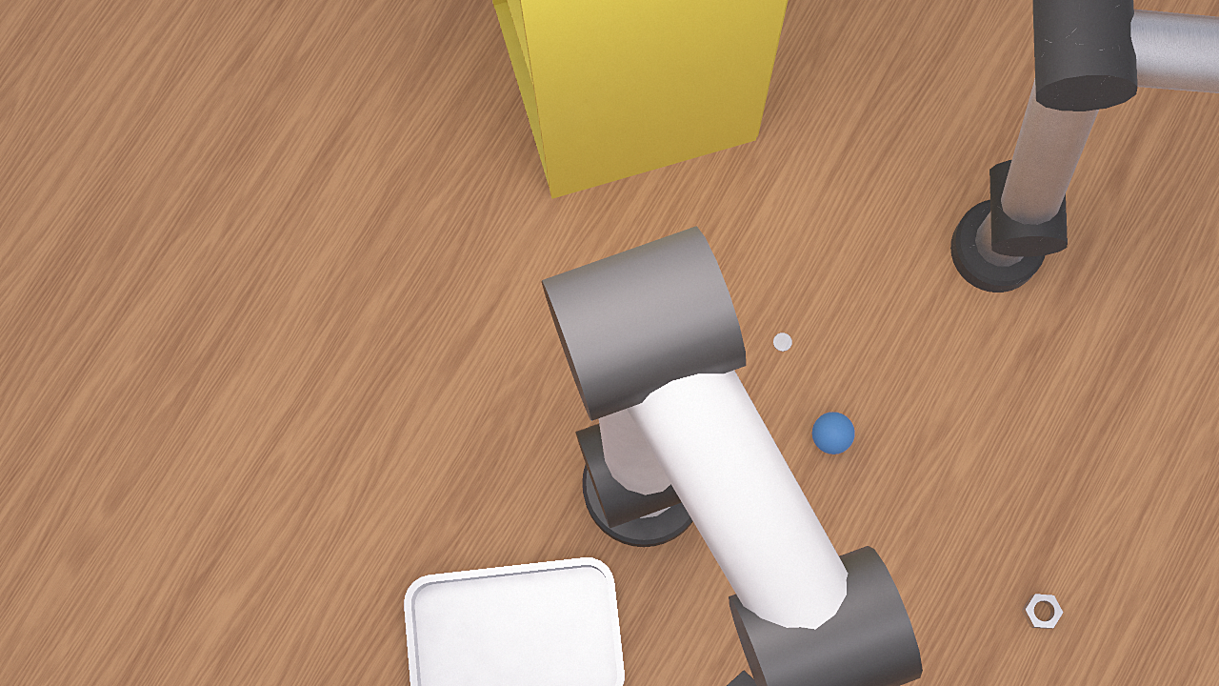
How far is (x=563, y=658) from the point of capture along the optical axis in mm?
1612

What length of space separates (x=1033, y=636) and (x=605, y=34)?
742 millimetres

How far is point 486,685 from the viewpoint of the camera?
1.607 meters

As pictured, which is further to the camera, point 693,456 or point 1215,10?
point 1215,10

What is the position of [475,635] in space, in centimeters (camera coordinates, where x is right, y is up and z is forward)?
(-13.3, -29.1, 161.8)

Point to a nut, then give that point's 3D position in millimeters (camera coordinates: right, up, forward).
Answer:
(1053,609), at (439, -263, 1605)

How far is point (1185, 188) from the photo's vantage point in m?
1.713

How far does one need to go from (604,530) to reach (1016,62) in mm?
672

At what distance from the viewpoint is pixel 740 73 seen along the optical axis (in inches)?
60.09

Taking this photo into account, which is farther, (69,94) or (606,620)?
(69,94)

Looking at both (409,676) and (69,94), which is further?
(69,94)

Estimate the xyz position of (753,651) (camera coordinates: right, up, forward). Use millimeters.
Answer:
(94, -200, 1056)

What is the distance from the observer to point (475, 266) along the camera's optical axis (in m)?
1.705

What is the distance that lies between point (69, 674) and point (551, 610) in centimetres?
48.4

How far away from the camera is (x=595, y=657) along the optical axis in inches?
63.44

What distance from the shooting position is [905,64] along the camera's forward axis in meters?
1.748

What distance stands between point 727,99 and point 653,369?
664 mm

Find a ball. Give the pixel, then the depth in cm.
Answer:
(833,433), 161.8 cm

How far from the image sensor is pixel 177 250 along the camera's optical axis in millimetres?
1713
